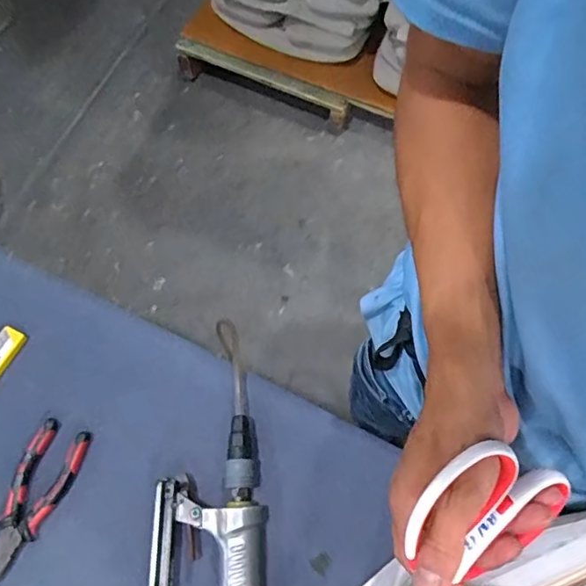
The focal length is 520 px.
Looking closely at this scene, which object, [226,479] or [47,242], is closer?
[226,479]

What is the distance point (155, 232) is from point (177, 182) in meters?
0.16

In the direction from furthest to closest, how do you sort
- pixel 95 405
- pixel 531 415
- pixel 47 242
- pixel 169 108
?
pixel 169 108 > pixel 47 242 > pixel 95 405 > pixel 531 415

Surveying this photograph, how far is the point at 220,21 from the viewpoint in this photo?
4.797 ft

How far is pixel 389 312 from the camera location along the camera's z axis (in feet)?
1.62

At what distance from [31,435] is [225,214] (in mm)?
994

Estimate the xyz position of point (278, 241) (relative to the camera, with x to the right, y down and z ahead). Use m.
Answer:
(-0.038, -0.140, 1.444)

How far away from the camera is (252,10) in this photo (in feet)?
4.63

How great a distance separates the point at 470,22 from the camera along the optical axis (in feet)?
0.89

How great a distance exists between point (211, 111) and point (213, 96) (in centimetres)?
6.9

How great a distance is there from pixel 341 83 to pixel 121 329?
1164 millimetres

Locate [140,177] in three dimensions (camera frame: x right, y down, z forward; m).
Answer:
(-0.432, -0.323, 1.504)

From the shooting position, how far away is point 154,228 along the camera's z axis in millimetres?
1446

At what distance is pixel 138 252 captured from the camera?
145.3 cm

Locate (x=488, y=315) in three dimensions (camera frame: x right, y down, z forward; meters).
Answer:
(0.119, 0.014, 0.318)

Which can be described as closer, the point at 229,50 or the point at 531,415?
the point at 531,415

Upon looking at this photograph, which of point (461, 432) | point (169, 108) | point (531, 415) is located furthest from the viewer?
point (169, 108)

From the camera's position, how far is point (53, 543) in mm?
486

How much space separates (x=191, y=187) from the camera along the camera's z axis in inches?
58.81

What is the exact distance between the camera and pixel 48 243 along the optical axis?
140.9 cm

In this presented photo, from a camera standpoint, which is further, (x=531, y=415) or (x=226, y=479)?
(x=226, y=479)

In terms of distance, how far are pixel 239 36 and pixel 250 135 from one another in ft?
0.84

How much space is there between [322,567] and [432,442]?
26.8 centimetres
